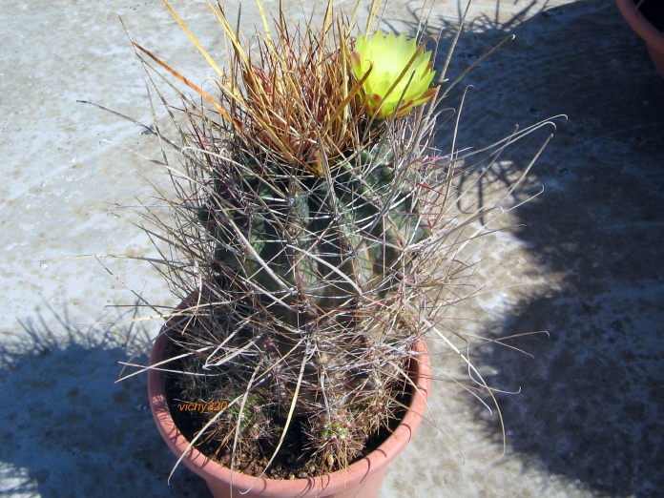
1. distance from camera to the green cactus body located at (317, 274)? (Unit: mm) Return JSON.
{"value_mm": 517}
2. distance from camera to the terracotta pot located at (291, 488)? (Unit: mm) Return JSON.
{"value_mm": 560}
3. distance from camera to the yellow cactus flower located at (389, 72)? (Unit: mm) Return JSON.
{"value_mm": 501}
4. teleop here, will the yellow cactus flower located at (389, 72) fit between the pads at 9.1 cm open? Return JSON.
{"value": true}
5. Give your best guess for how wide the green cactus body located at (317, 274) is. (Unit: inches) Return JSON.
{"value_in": 3.8}
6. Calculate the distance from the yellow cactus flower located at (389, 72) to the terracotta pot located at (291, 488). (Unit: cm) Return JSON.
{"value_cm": 23.4}
